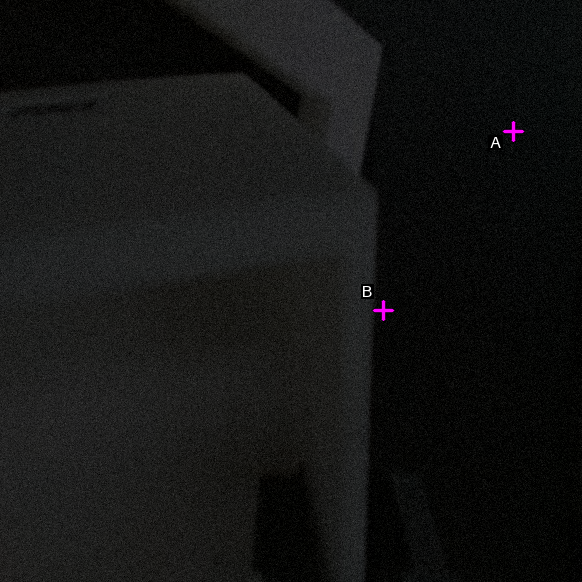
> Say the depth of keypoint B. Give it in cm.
Maybe 24.0cm.
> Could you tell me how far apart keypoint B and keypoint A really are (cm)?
Somewhere around 10.9cm.
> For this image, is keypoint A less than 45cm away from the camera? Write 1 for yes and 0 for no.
1
